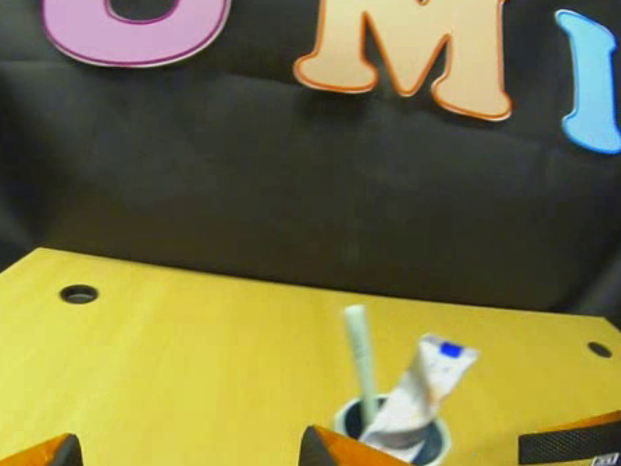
1. Under 100 centimetres from the camera, point [456, 128]? Answer yes or no.
yes
2. depth of point [233, 370]
42.3 centimetres
3. Compute the depth of point [385, 387] in camera coordinates.
44.3 centimetres
